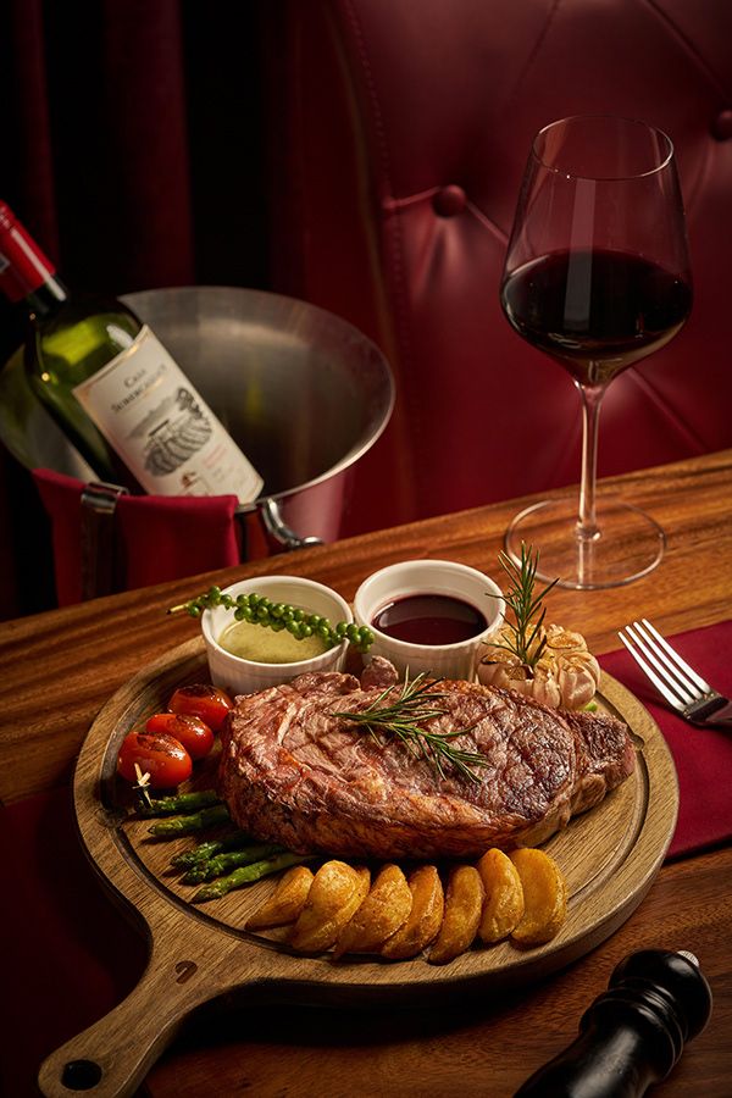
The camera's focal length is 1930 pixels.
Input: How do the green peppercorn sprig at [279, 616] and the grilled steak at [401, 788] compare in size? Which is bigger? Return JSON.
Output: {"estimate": "grilled steak"}
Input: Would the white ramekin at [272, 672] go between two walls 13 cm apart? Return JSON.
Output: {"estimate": true}
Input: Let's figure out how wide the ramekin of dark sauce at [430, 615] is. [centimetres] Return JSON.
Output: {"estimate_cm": 7}
